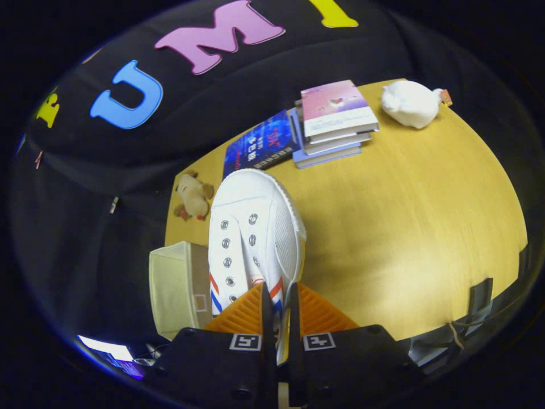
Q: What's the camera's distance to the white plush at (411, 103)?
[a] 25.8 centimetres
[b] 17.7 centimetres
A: a
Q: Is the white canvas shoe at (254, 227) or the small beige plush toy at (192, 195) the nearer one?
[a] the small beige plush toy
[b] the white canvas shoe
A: b
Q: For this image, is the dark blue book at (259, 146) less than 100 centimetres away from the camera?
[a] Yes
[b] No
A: a
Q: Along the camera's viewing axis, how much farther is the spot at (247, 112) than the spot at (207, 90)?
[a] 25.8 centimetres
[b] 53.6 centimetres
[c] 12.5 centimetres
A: c
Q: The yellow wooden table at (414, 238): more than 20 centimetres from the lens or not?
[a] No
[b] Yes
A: b
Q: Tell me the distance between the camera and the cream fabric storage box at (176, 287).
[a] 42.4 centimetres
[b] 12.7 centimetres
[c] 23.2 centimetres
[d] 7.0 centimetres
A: a
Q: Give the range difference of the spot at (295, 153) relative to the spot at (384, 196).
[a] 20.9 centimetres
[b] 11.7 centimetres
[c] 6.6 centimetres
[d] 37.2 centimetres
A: b
